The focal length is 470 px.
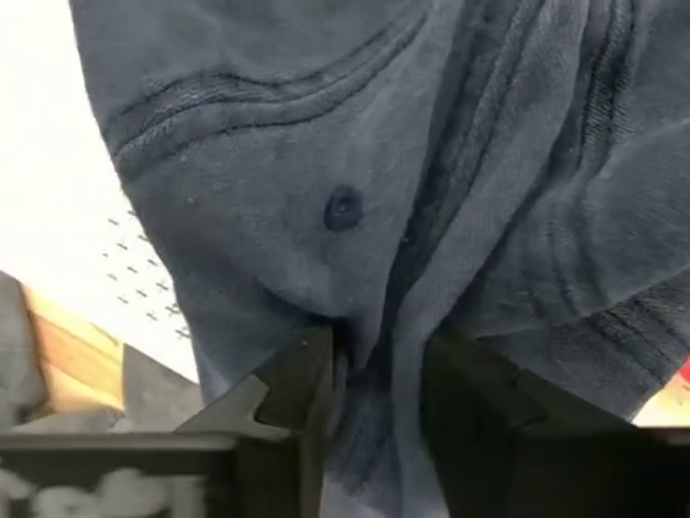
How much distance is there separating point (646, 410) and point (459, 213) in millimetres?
313

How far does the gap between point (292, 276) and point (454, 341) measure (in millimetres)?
36

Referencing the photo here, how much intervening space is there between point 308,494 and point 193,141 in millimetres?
76

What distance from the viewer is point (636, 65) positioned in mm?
94

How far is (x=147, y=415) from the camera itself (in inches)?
14.65

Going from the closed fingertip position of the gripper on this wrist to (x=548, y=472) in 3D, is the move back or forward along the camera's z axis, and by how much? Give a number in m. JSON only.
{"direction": "back", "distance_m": 0.055}

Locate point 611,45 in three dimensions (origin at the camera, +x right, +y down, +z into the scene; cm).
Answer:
(5.4, -4.3, 9.4)

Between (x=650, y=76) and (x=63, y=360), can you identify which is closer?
(x=650, y=76)

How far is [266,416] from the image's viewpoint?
6.1 cm

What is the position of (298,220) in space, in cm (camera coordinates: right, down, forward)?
(-1.0, -0.8, 10.2)

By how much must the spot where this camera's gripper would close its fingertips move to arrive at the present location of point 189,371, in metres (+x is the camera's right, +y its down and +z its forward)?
(-0.079, 0.033, 0.100)

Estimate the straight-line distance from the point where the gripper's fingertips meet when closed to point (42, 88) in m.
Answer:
0.201

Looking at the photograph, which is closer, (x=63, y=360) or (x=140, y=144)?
(x=140, y=144)

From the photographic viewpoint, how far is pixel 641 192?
0.090m

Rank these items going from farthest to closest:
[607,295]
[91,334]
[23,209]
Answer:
1. [91,334]
2. [23,209]
3. [607,295]

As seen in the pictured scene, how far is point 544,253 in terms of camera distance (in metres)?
0.095

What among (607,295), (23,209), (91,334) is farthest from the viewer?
(91,334)

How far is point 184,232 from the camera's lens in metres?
0.106

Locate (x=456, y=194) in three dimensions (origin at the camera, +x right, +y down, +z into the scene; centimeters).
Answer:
(2.3, -1.3, 9.7)

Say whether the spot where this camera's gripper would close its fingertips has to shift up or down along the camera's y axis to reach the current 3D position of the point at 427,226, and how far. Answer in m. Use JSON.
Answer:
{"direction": "up", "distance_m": 0.025}

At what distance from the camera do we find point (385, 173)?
0.314 ft

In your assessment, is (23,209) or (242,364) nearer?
(242,364)

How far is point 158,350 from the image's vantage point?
8.39 inches

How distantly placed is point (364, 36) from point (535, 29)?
0.035 meters

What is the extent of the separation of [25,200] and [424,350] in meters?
0.216

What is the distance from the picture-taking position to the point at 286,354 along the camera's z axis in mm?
80

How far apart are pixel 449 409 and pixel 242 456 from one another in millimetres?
55
